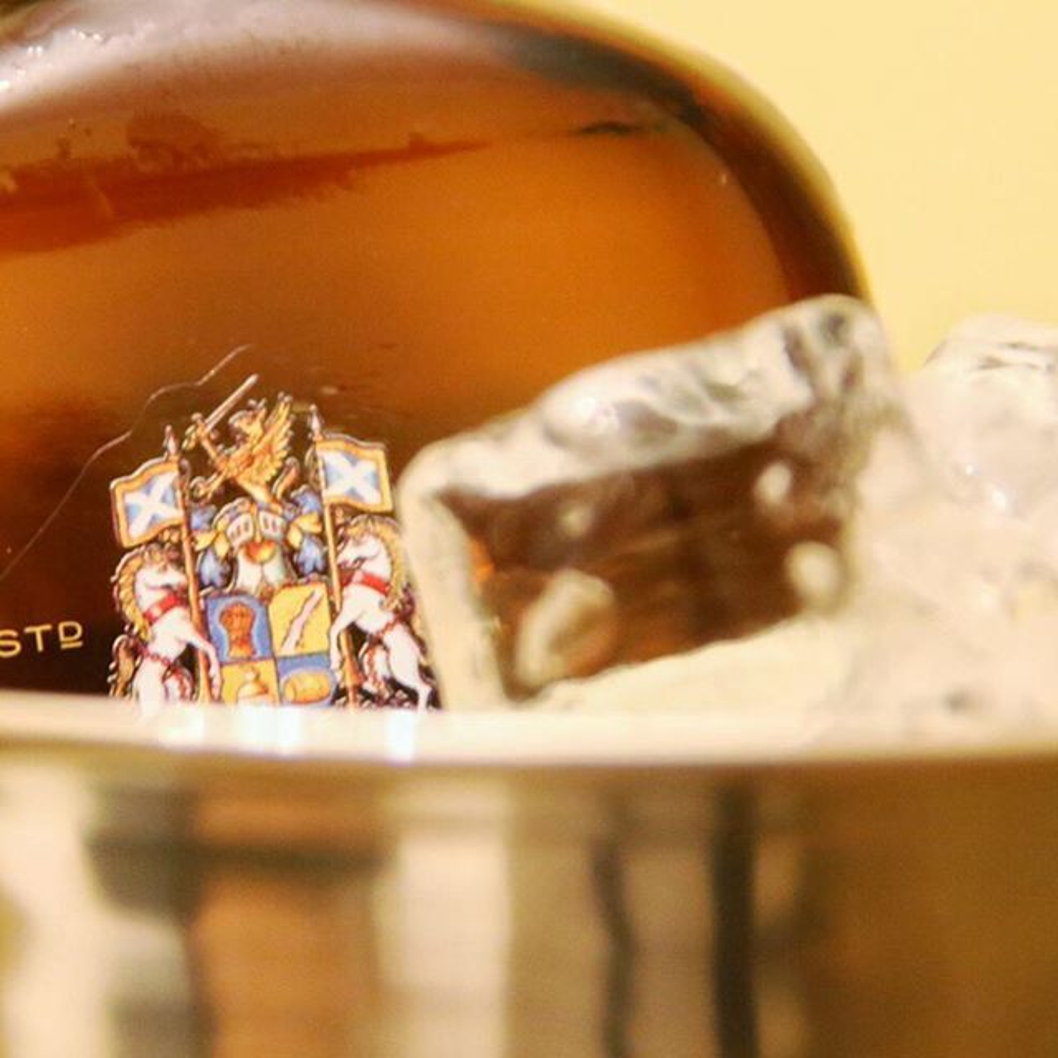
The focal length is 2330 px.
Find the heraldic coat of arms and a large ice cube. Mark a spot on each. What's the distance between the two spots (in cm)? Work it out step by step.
Heraldic coat of arms: pixel (263, 569), depth ≈ 19.2 cm
Large ice cube: pixel (657, 521), depth ≈ 16.6 cm
Gap in the image plane ≈ 3.1 cm
Depth gap = 19.2 − 16.6 = 2.6 cm
Total distance = √(gap in the image plane² + depth gap²) = √(3.1² + 2.6²) = 4.0 cm
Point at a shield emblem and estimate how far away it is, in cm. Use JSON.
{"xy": [273, 645], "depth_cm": 19.1}
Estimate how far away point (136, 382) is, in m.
0.196
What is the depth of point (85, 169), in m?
0.195
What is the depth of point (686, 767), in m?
0.115
